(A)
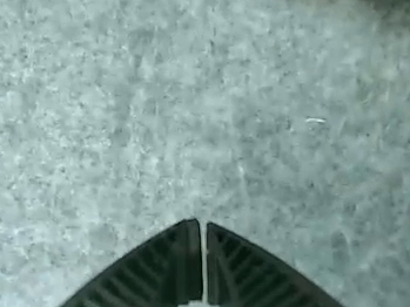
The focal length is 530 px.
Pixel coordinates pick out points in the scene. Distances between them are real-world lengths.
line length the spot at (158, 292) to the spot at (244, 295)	1.7 cm
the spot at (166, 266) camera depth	11.6 cm
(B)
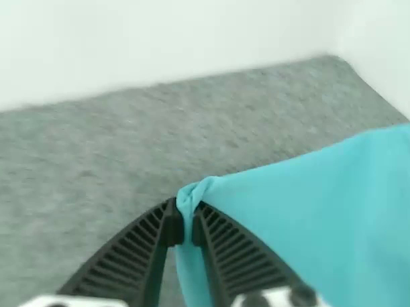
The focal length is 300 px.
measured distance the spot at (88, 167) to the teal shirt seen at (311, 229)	14.4 cm
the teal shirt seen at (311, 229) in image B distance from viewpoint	17.9 cm
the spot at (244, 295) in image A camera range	10.7 cm
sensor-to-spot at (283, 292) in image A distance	10.6 cm
